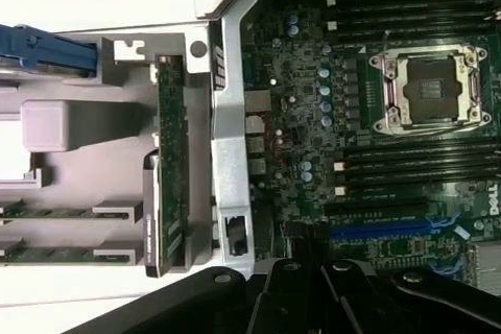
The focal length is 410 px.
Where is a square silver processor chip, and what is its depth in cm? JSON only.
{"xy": [430, 81], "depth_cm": 35.2}
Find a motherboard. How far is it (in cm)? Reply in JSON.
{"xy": [419, 114], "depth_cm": 35.2}
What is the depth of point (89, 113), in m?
0.255
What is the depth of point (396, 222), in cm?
35.6
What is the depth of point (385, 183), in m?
0.352
